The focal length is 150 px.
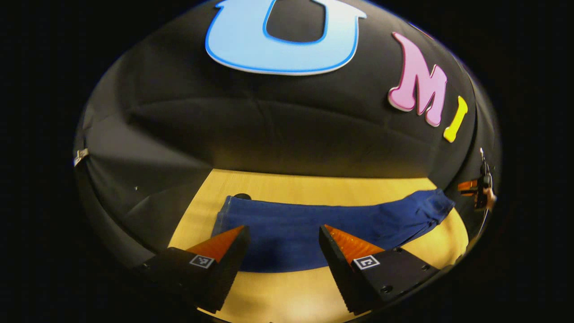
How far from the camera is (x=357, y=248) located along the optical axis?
90mm

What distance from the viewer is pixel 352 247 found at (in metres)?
0.093

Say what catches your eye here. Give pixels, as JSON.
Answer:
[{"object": "table", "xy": [287, 296]}, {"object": "jeans", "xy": [309, 231]}]

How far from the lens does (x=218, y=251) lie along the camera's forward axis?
0.281 ft
